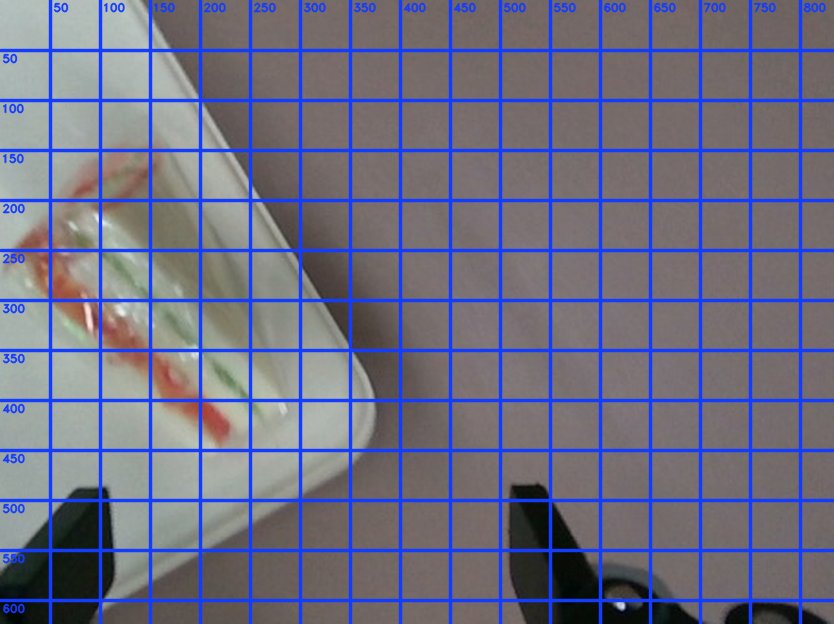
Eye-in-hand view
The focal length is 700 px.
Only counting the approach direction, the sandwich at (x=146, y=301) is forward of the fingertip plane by 111 millimeters.
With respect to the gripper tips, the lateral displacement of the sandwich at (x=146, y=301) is 71 millimeters to the left.
